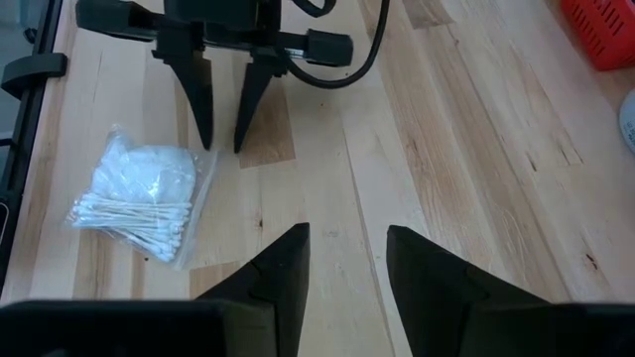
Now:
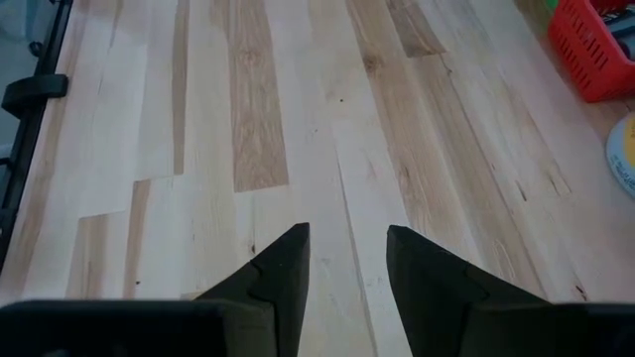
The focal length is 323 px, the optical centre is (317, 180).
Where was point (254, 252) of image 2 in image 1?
[262, 227]
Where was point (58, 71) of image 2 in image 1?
[55, 50]
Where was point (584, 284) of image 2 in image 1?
[595, 252]
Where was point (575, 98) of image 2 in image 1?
[587, 66]
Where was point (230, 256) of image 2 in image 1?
[238, 231]
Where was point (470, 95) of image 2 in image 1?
[478, 66]
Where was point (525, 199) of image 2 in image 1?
[535, 170]
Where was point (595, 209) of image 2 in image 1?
[607, 178]
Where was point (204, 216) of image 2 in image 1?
[211, 192]
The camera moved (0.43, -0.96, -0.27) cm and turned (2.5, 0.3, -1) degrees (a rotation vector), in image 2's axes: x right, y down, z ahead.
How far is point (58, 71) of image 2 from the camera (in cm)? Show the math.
Same point in image 1: (55, 50)
Lens distortion: small
With the camera's turn undone = (55, 50) rotated by (-2.5, -0.3, 1) degrees = (59, 61)
Shift in y = 61 - 71 = -10 px
Pixels from centre = 61 - 180 = -119 px
Depth = (focal length · move down - pixels from centre · move ahead) / shift = (323 · (-0.96) - (-119) · (-0.27)) / (-10) = (-310.08 - 32.13) / (-10) = -342.21 / (-10) = 34.2 cm
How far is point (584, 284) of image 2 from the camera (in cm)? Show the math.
Same point in image 1: (595, 252)
Lens distortion: small
With the camera's turn undone = (595, 252) rotated by (-2.5, -0.3, 1) degrees = (594, 271)
Shift in y = 271 - 284 = -13 px
Pixels from centre = 271 - 180 = 91 px
Depth = (focal length · move down - pixels from centre · move ahead) / shift = (323 · (-0.96) - 91 · (-0.27)) / (-13) = (-310.08 - (-24.57)) / (-13) = -285.51 / (-13) = 22.0 cm
